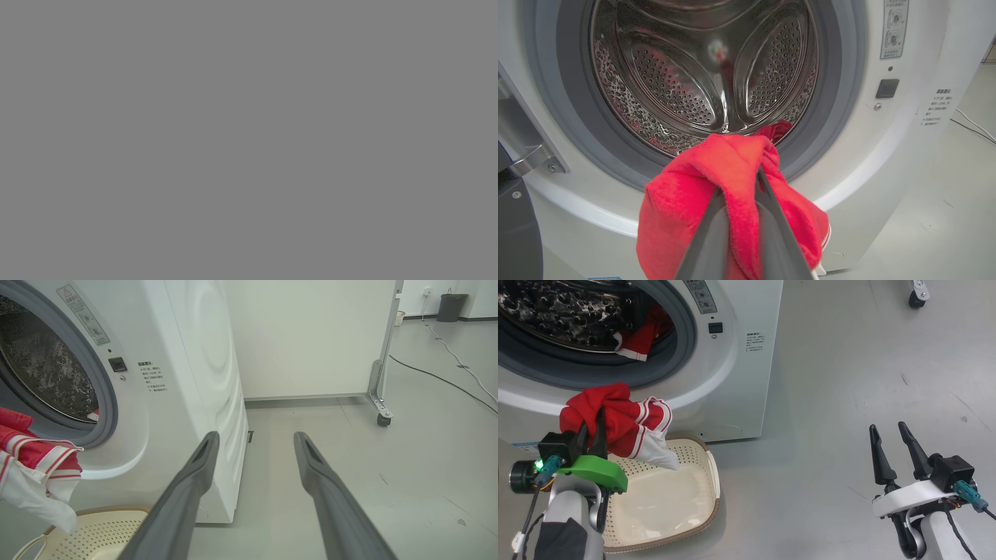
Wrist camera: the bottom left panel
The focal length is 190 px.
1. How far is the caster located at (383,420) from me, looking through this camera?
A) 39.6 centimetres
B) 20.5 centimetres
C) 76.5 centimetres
C
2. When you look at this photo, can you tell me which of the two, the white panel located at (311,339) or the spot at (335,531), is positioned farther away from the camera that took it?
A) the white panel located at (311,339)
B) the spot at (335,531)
A
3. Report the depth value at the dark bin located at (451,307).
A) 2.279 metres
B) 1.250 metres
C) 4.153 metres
A
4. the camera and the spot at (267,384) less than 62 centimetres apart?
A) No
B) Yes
A
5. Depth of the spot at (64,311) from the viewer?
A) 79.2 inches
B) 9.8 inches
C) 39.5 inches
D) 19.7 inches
B
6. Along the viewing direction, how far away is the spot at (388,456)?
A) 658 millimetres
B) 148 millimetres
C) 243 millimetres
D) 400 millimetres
A
